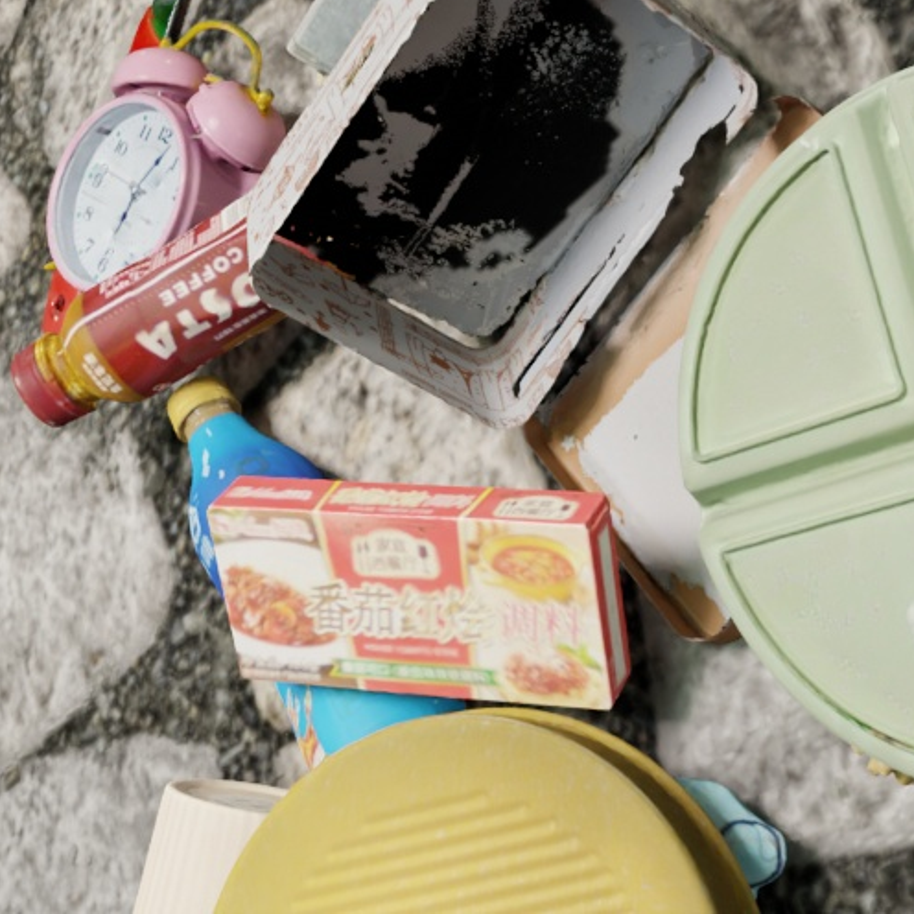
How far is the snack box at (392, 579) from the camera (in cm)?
61.9
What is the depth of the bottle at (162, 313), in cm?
76.8
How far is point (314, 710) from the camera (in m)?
0.689
